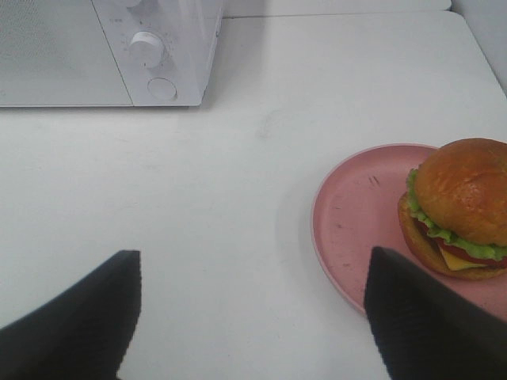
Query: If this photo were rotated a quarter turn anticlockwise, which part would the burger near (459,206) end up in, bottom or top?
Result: Top
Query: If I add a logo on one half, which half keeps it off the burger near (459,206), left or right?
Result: Left
